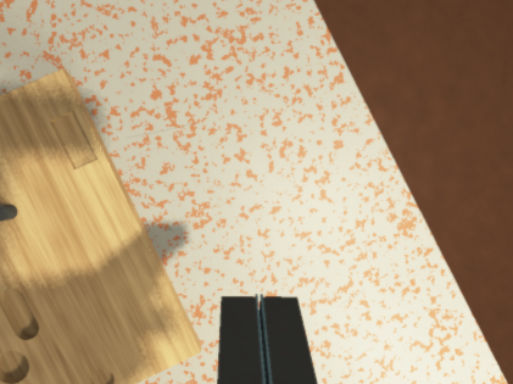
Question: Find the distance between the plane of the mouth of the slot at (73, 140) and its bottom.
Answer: 0.4 centimetres

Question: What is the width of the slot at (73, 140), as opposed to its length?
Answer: 1.7 centimetres

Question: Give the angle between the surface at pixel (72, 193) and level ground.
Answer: 0 deg

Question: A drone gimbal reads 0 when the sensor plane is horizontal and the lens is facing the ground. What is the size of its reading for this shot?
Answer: 8 deg

